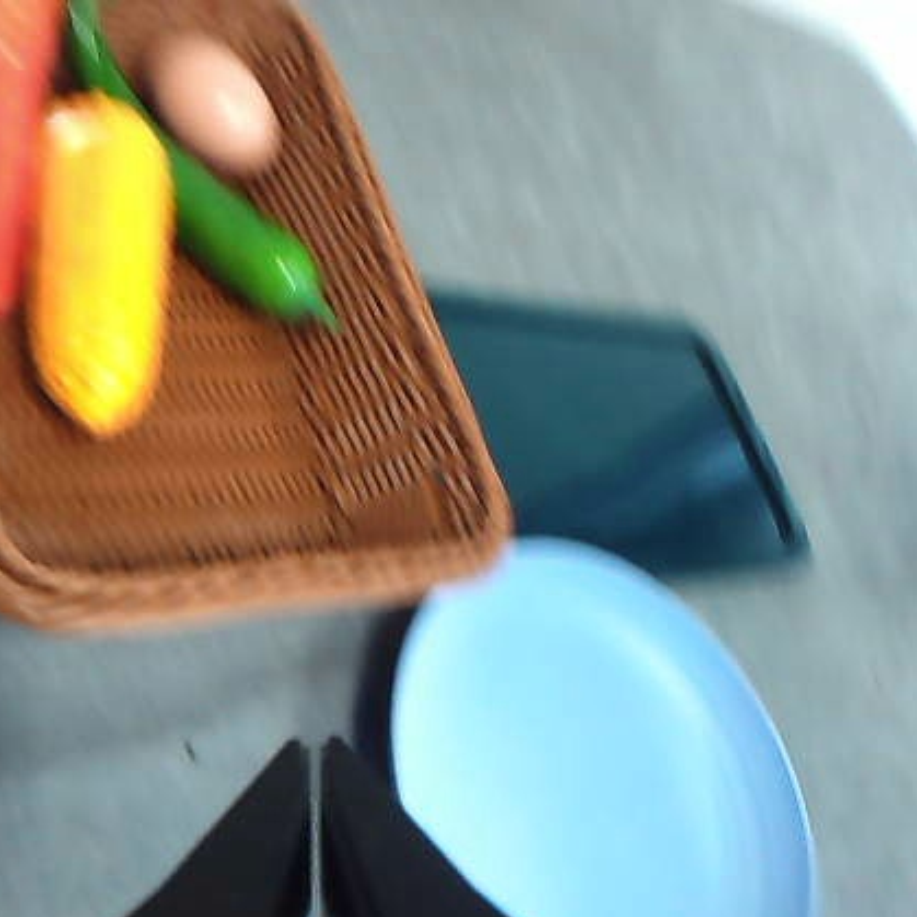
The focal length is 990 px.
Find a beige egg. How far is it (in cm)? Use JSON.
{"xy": [209, 99], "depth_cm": 41.5}
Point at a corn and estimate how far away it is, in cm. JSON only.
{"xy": [103, 252], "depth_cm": 33.0}
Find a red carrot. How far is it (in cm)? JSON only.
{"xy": [5, 38], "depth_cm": 35.2}
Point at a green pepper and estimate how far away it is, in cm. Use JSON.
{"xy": [239, 246], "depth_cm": 39.1}
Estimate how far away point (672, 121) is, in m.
0.74
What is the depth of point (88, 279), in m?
0.33
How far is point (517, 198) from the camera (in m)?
0.58
